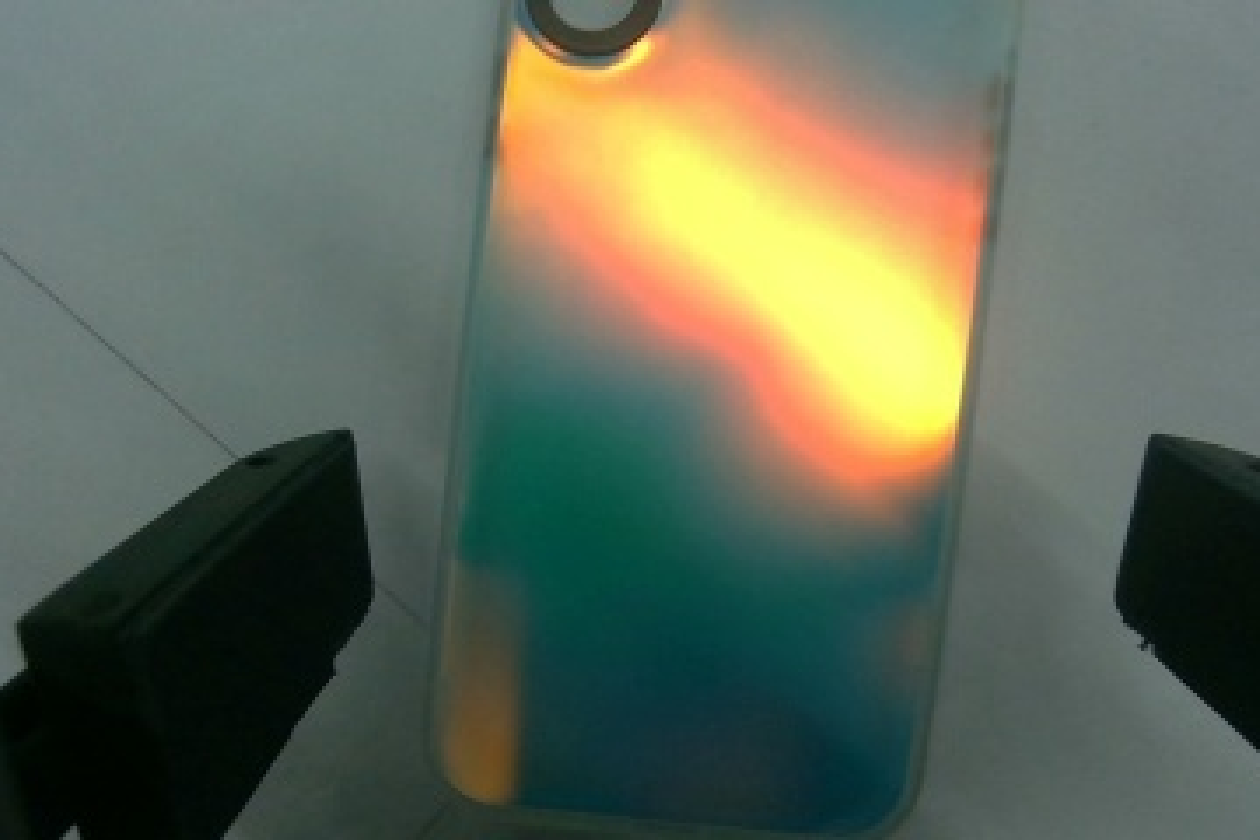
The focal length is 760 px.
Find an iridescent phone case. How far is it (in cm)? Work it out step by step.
Position in the image: (740, 162)
Endpoints: (464, 384), (961, 443)
Size in the image = sqrt((961 - 464)^2 + (443 - 384)^2) = 500 px
True size: about 7.8 cm
Depth = focal length * true size / size in the image = 760 * 7.8 / 500 = 11.9 cm
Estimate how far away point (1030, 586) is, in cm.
12.0
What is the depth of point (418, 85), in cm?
11.8
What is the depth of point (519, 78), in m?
0.12
